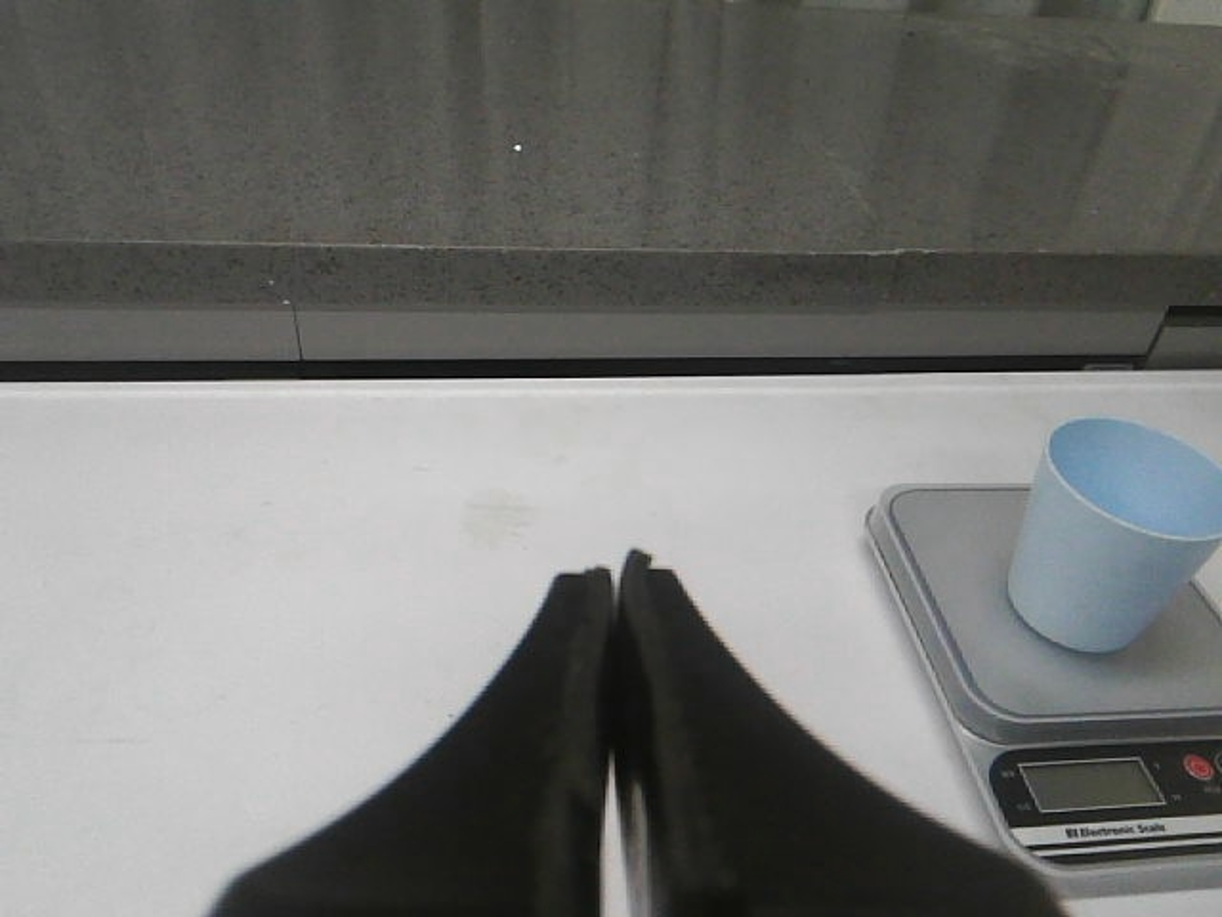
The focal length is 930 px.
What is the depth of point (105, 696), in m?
0.401
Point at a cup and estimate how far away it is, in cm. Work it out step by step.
Location: (1096, 577)
Edge pixels: (1081, 649), (1154, 430)
Size in the image = √((1154 − 1081)² + (649 − 430)²) = 231 px
Real size ≈ 10.0 cm
Distance = focal length × real size ÷ size in the image = 930 × 10.0 ÷ 231 = 40.3 cm
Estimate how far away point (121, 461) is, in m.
0.521
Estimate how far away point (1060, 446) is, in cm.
40.4
